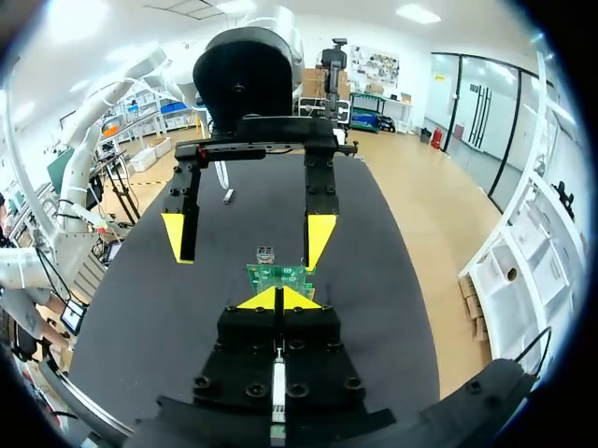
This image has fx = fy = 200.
please estimate depth for the spot at pixel 141,219
The depth is 18 in.
Need the closer of the spot at pixel 182,277 and the spot at pixel 434,93 to the camera.
The spot at pixel 182,277 sits closer.
Depth to the spot at pixel 136,143, please.
Depth: 135 in.
camera to the spot at pixel 254,59 distance pls
About 4 in from the camera.
